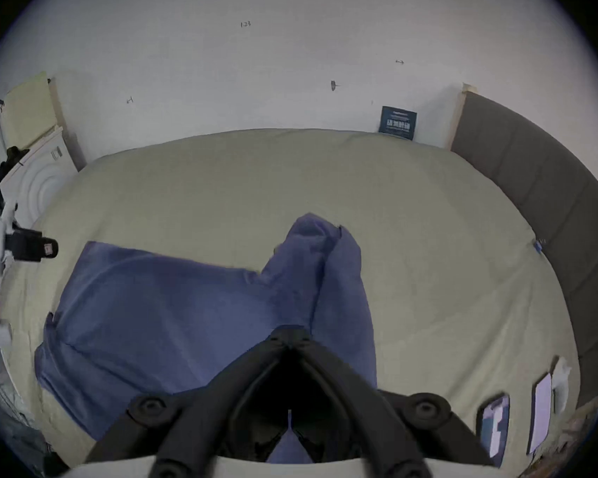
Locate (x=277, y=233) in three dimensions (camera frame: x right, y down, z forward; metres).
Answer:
(-0.034, -0.010, 0.315)

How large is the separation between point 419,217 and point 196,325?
1.347ft

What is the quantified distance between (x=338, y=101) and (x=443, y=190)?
54.9 centimetres

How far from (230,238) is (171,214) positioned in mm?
161

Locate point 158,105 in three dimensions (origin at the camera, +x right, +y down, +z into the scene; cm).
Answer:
(-64.6, -62.4, 63.0)

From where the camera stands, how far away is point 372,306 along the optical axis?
23.4 cm

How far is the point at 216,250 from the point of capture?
290mm

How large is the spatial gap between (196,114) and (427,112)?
1.03 m

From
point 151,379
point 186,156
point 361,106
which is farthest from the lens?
point 361,106

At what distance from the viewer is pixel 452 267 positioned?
0.27m

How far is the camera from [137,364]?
0.522ft

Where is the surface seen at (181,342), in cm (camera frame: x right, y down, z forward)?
(-13.8, 12.2, 18.7)

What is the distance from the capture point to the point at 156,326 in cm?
19.5

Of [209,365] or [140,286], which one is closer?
[209,365]

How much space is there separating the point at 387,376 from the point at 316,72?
90.3cm

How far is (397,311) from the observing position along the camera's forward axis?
0.23m

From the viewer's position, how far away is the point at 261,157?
1.655 feet

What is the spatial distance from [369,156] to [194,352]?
593mm

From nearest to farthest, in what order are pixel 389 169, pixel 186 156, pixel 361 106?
pixel 389 169, pixel 186 156, pixel 361 106

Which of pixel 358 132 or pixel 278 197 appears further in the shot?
pixel 358 132

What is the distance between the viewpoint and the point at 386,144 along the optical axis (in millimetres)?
612

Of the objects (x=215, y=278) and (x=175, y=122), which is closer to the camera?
(x=215, y=278)

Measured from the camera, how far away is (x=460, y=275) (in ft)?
0.83
